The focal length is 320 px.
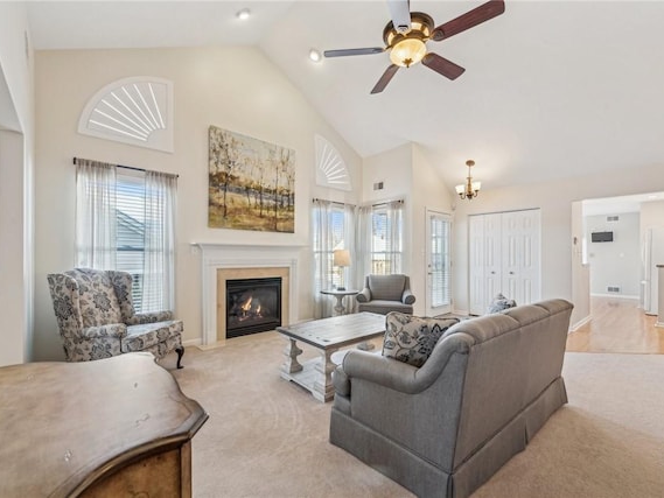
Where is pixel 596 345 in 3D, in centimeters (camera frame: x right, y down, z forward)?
(368, 135, 447)

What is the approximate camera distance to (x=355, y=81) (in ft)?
16.3

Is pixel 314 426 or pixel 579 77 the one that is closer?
pixel 314 426

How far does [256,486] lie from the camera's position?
1733 millimetres

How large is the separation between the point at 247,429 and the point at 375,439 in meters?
0.98

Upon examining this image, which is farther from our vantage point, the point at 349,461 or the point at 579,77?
the point at 579,77

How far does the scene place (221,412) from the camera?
252 centimetres

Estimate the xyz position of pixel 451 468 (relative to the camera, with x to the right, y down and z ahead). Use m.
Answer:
(0.59, 1.09, 1.58)

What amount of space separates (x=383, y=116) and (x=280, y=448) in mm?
5030

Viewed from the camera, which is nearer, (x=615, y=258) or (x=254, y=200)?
(x=254, y=200)

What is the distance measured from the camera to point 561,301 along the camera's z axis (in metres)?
2.45

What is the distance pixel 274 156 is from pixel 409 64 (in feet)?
9.65

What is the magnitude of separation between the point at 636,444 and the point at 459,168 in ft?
15.5

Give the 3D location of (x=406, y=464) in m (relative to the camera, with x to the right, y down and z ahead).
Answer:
(0.40, 1.18, 1.73)

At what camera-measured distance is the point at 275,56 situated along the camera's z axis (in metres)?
5.14

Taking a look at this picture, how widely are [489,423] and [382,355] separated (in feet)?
2.26

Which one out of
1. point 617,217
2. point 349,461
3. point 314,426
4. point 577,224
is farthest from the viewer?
point 617,217

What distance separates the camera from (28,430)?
0.79m

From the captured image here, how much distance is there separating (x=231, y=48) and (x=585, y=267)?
7.22 metres

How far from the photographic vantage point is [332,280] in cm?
595

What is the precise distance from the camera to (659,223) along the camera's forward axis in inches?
280

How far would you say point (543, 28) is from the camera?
348 centimetres

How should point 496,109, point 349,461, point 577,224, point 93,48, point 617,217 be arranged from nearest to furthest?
1. point 349,461
2. point 93,48
3. point 496,109
4. point 577,224
5. point 617,217
